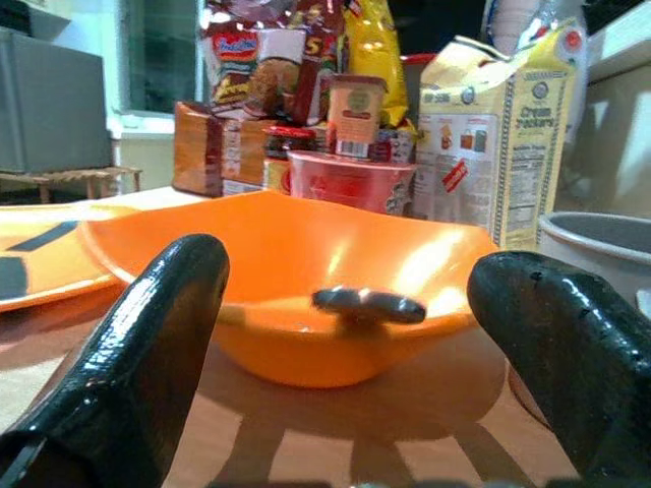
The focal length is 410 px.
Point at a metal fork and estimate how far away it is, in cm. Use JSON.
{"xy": [368, 304], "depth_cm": 9.0}
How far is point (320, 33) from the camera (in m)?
0.48
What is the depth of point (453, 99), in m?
0.41
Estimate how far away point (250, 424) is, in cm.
14.9
